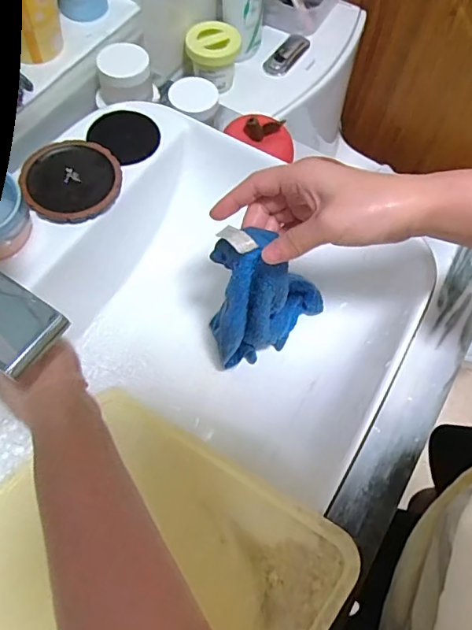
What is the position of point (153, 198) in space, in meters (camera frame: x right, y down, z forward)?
(-0.089, -0.125, 0.539)

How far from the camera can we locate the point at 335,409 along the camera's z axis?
17.90 inches

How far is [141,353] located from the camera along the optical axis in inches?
20.81

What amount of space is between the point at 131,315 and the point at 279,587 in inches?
12.24

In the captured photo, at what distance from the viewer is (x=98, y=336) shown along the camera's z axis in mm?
530

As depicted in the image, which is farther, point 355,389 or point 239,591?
point 355,389

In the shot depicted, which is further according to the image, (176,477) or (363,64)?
(363,64)

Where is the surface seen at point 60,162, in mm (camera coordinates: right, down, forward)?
(-169, -146, 483)

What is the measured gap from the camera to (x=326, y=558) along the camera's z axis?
330 millimetres

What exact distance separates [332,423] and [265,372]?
0.289 ft

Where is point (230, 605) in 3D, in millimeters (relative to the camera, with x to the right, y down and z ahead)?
(-4, 190, 329)

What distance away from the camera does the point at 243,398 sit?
19.42 inches

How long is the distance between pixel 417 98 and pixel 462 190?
948 mm

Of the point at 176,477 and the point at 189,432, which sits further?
the point at 189,432

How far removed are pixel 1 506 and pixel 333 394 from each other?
31.1 centimetres

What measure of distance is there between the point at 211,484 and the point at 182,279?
23.5 centimetres

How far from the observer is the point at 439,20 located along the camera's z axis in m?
0.97

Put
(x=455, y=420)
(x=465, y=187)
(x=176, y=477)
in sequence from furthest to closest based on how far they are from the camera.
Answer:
1. (x=455, y=420)
2. (x=176, y=477)
3. (x=465, y=187)

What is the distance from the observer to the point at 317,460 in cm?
43.0

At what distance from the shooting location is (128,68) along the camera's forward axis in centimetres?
55.9

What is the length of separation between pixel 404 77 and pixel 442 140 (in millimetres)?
170

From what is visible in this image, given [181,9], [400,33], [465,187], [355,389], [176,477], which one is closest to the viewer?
[465,187]

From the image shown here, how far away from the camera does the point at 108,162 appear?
489mm
